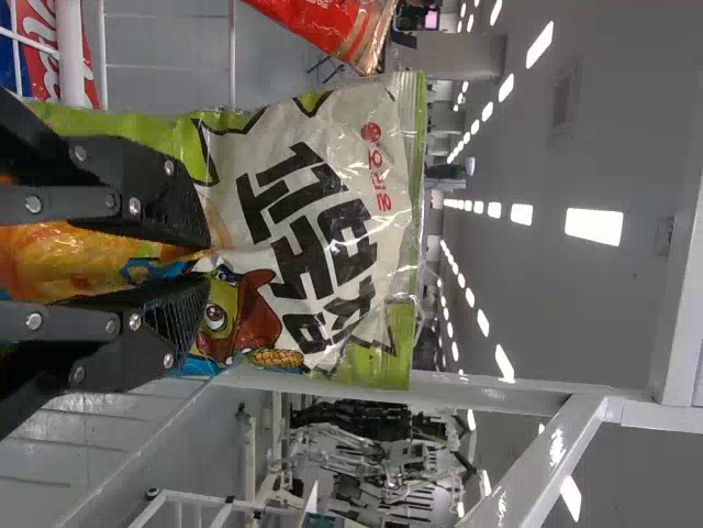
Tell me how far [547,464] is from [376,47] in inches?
8.18

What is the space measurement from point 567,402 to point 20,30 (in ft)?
1.124

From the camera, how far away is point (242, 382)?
254 millimetres

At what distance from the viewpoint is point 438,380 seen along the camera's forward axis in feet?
0.803

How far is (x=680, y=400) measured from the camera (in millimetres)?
227

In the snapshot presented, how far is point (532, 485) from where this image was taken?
0.154 metres

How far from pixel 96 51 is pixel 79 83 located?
2.1cm

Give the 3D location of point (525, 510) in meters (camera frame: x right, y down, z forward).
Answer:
(0.056, 0.082, 0.141)

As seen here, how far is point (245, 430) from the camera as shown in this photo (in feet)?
9.719

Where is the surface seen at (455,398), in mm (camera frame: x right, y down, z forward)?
(55, 77, 241)

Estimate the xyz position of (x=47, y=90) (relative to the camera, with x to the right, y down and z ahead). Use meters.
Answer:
(-0.173, -0.096, 0.241)

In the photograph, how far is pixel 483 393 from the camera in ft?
0.786

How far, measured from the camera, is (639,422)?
0.757 ft

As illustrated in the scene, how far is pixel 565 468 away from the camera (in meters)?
0.172

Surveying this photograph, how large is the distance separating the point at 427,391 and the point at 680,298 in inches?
5.45

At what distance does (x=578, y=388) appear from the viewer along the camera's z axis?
0.240 meters
